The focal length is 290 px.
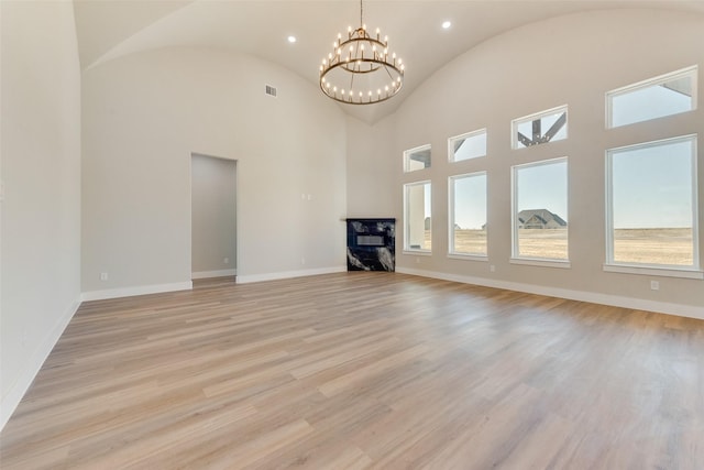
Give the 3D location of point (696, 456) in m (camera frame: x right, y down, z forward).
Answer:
(1.70, 1.09, 1.45)

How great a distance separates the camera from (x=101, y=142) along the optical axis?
4.86m

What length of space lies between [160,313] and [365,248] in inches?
200

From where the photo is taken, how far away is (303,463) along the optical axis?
4.57ft

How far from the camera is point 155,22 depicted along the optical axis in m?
4.46

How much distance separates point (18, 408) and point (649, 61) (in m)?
7.52

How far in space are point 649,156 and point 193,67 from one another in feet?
25.6

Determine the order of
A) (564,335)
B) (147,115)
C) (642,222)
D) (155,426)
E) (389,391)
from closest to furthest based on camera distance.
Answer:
(155,426), (389,391), (564,335), (642,222), (147,115)

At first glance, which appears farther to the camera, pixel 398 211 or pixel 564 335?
pixel 398 211

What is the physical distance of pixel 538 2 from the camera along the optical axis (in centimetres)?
479

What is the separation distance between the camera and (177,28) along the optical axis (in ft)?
16.0

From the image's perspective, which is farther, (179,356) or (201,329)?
(201,329)

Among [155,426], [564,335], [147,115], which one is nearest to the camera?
[155,426]

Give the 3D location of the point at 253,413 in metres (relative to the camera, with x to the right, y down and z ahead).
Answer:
(-0.60, 1.09, 1.79)

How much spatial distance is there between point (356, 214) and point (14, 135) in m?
6.76

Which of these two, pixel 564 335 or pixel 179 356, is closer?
pixel 179 356

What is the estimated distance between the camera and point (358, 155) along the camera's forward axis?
8297 millimetres

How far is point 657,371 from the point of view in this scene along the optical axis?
7.64 ft

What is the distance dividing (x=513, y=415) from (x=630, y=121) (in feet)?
16.0

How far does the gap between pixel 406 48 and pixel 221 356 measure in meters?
6.51

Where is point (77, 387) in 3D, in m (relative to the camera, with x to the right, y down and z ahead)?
(-1.97, 1.10, 2.10)

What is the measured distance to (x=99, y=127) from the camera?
484cm

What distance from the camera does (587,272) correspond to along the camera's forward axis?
15.2 feet
